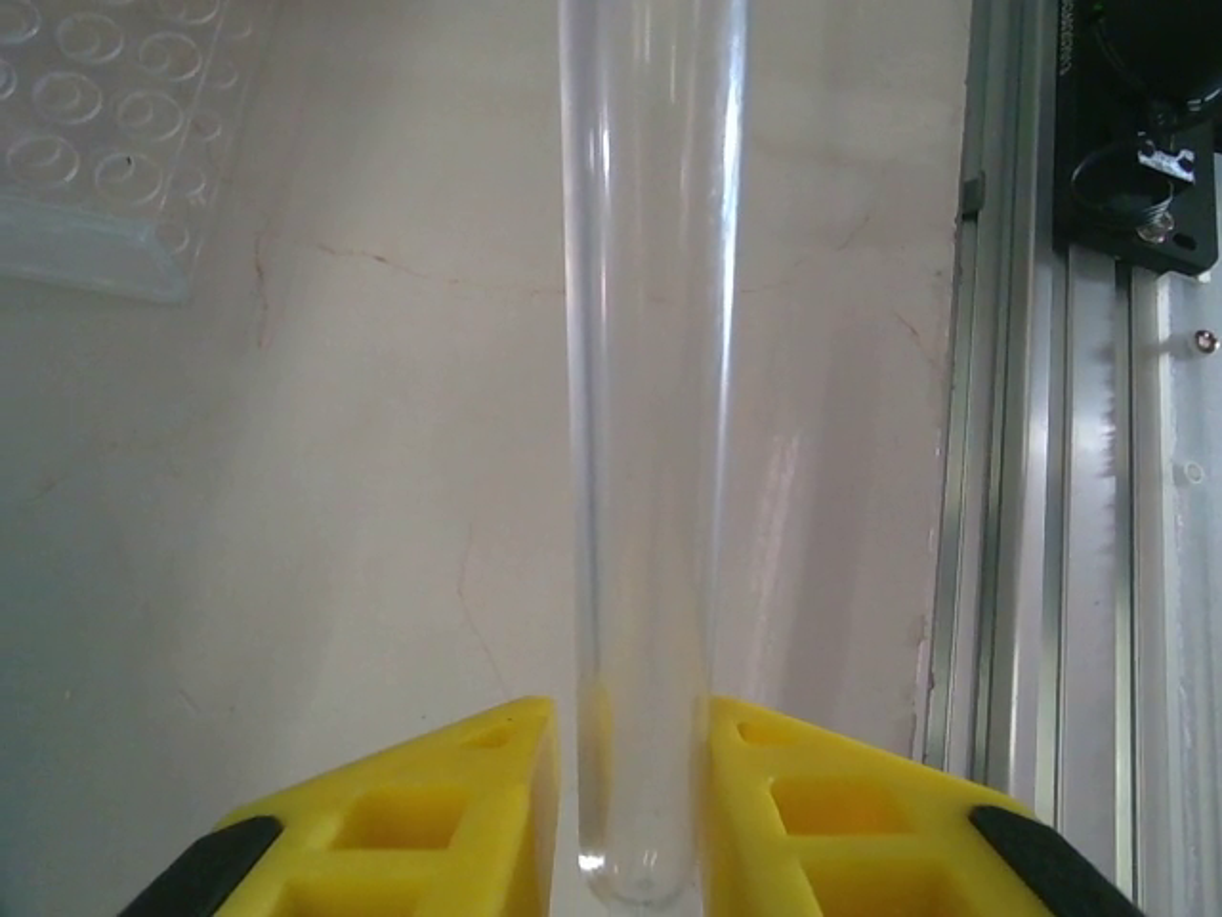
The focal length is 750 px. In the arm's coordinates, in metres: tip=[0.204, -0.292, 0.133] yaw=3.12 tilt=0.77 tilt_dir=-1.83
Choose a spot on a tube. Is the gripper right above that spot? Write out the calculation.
Tube: at (634, 266)
Spot straight below the gripper: (529, 711)
Error right in the picture ≈ 0.026 m
Error up in the picture ≈ 0.126 m
Picture right, in the arm's axes = (cos(yaw), sin(yaw)) = (cos(3.12), sin(3.12)) = (-1.000, 0.022)
Picture up, in the arm's axes = (-sin(yaw), cos(yaw)) = (-0.022, -1.000)
Move = error right * picture right + error up * picture up = 0.026 * (-1.000, 0.022) + 0.126 * (-0.022, -1.000) = (-0.029, -0.125) m
Goal = tip + move = (0.204, -0.292) + (-0.029, -0.125) = (0.175, -0.417) m
Length of the move = sqrt((-0.029)^2 + (-0.125)^2) = 0.128 m
Lined up (within 0.02 m)? 0.128 >= 0.02, so no
